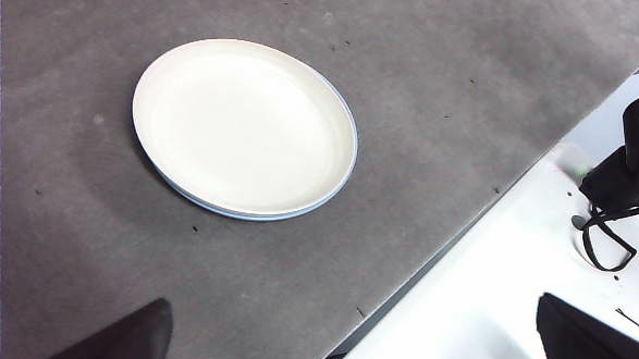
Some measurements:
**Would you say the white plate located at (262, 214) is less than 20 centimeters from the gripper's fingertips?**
No.

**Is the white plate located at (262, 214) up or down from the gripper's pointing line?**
Down.

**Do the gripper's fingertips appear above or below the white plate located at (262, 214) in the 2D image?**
Below.

